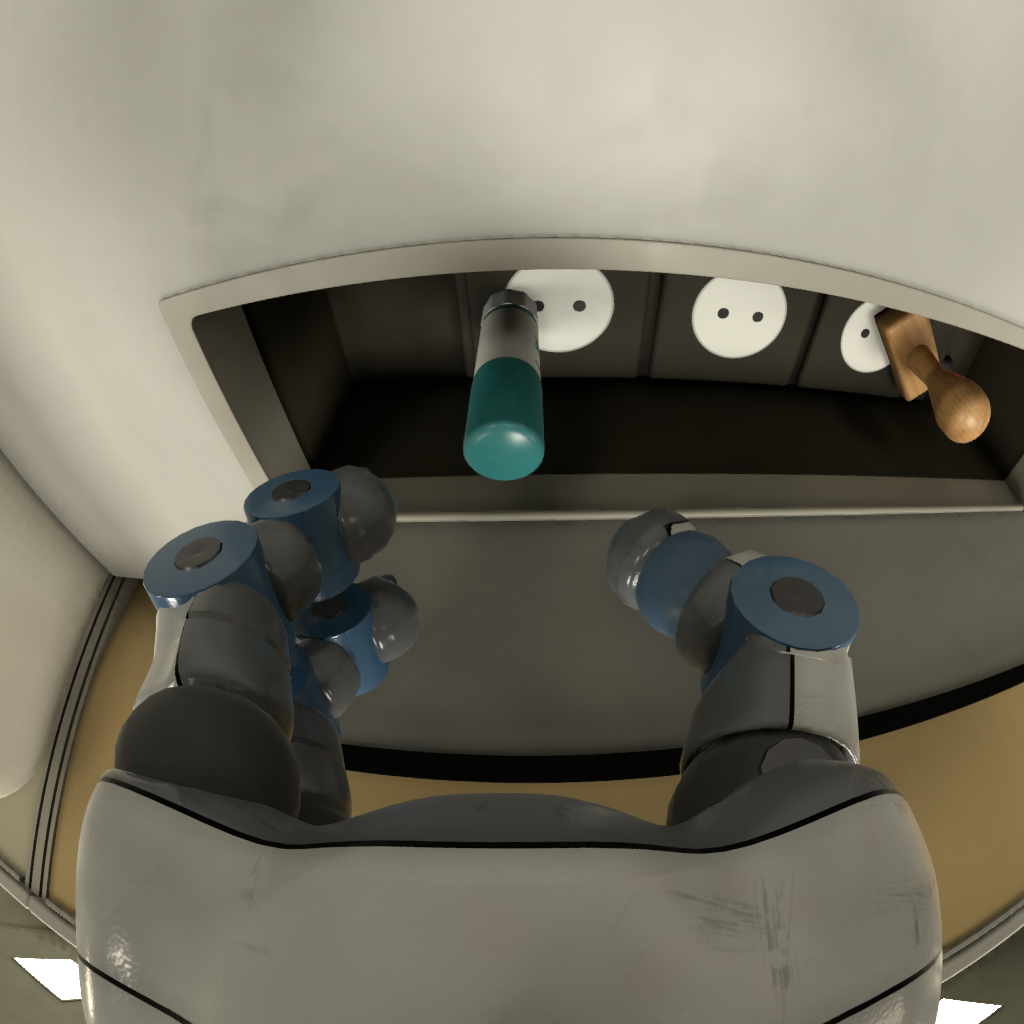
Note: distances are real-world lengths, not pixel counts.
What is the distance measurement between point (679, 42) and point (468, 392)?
0.662 feet

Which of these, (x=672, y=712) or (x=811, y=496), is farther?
(x=811, y=496)

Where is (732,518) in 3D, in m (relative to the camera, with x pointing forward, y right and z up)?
(0.181, 0.090, -0.003)

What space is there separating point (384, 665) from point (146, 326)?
13.0 cm

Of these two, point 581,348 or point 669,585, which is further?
point 581,348

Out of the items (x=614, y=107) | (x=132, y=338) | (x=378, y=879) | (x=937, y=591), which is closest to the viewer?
(x=378, y=879)

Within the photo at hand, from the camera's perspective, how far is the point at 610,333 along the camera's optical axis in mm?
212

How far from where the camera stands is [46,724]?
0.166 meters

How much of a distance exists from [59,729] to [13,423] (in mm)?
198

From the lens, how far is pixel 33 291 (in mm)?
93

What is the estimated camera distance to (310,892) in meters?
0.025

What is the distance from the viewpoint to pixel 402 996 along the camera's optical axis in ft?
0.059

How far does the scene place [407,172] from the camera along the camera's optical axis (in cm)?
8.8

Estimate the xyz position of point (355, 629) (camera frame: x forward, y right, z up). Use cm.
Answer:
(10.1, -3.5, -2.6)

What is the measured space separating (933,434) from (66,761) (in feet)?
1.933

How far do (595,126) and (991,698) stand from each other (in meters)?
0.359

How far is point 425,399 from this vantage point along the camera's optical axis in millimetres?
249

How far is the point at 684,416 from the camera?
9.10 inches

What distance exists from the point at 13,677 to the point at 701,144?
37.3 cm

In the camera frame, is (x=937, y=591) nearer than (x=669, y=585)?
No

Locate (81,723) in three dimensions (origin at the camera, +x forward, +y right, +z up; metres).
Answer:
(0.192, -0.273, -0.134)

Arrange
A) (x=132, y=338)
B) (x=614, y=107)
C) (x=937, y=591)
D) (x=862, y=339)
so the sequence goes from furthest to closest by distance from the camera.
(x=862, y=339) > (x=937, y=591) > (x=132, y=338) > (x=614, y=107)

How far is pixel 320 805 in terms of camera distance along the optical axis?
0.065 meters
